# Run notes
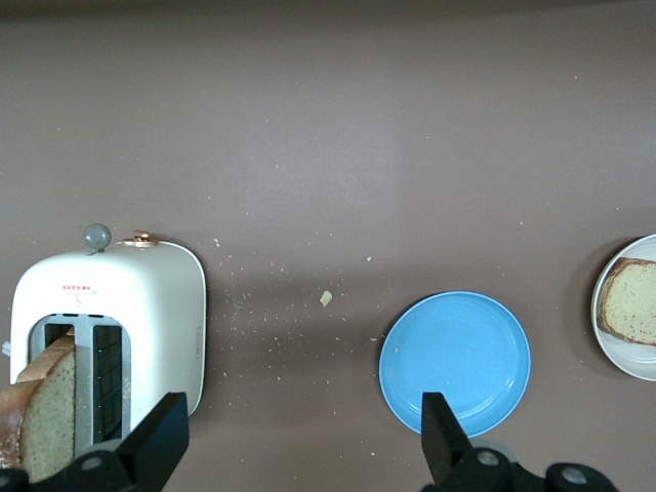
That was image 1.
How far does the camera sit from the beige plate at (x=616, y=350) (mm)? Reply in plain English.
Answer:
The beige plate at (x=616, y=350) has a depth from the camera of 529 millimetres.
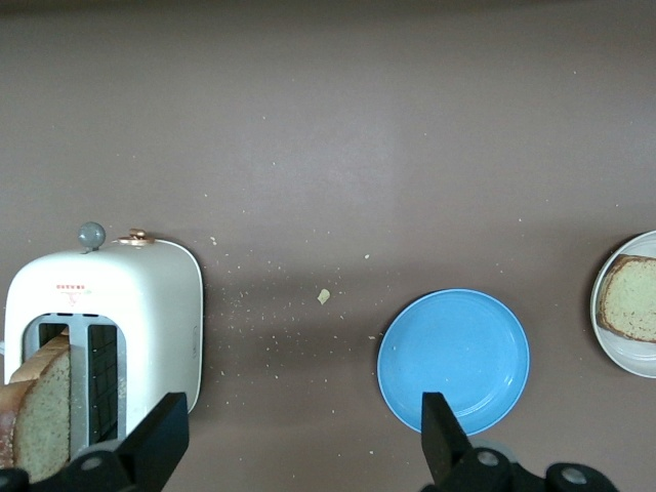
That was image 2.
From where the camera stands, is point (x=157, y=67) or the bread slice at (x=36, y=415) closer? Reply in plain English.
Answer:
Of point (x=157, y=67) and the bread slice at (x=36, y=415), the lower depth value goes to the bread slice at (x=36, y=415).
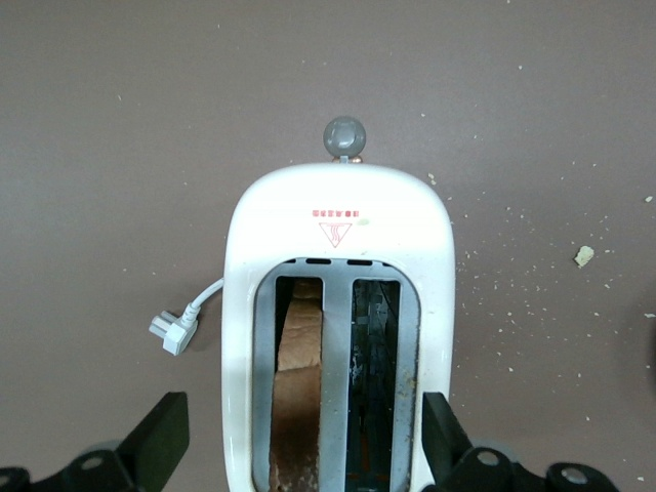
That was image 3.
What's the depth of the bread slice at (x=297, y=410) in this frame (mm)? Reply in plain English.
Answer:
The distance between the lens and the bread slice at (x=297, y=410) is 155 millimetres.
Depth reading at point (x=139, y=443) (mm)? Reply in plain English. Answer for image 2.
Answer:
Point (x=139, y=443) appears at a camera distance of 114 millimetres.
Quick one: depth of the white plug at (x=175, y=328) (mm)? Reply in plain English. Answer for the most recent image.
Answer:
The white plug at (x=175, y=328) lies at roughly 352 millimetres from the camera.
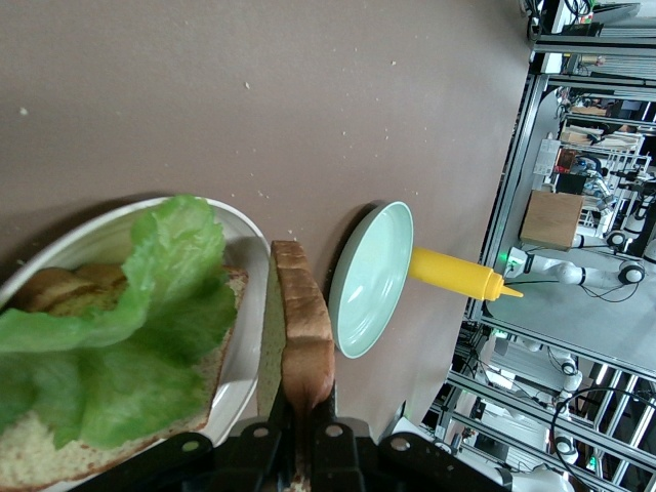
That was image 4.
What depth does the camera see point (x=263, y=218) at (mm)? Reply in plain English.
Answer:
In this image, the depth of point (x=263, y=218) is roughly 309 millimetres.
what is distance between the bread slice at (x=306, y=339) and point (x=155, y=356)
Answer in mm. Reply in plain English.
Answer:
A string stretched from the bread slice at (x=306, y=339) to point (x=155, y=356) would measure 92 millimetres.
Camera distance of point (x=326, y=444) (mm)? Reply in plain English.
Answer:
The distance between the camera and point (x=326, y=444) comes out to 110 millimetres.
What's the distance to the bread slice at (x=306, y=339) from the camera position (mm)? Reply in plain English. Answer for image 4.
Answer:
The distance between the camera and the bread slice at (x=306, y=339) comes out to 153 millimetres.
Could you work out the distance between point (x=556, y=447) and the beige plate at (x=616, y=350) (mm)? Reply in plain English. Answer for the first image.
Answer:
In the real scene, point (x=556, y=447) and the beige plate at (x=616, y=350) are separated by 159 millimetres, point to point.
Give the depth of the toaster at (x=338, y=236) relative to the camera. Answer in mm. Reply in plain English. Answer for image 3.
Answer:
The toaster at (x=338, y=236) is at a depth of 207 millimetres.
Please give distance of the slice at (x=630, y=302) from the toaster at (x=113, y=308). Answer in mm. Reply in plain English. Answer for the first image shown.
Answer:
The actual distance between the slice at (x=630, y=302) and the toaster at (x=113, y=308) is close to 603 millimetres.
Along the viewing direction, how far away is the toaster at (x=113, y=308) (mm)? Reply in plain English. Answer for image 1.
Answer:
The distance from the camera to the toaster at (x=113, y=308) is 344 millimetres.
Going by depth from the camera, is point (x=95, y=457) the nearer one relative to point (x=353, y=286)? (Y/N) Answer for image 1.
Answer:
Y.
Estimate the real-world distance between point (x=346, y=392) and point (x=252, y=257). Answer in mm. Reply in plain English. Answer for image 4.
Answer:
Going straight from point (x=346, y=392) to point (x=252, y=257) covers 375 millimetres.
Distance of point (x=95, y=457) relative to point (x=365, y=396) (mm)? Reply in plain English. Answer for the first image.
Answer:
The 3D distance between point (x=365, y=396) and point (x=95, y=457) comes to 462 millimetres.
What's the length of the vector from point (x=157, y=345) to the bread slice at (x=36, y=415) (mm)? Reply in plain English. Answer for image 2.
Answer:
The straight-line distance between point (x=157, y=345) and the bread slice at (x=36, y=415) is 98 millimetres.
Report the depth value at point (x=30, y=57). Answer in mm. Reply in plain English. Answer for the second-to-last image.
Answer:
Point (x=30, y=57) lies at roughly 361 millimetres from the camera.
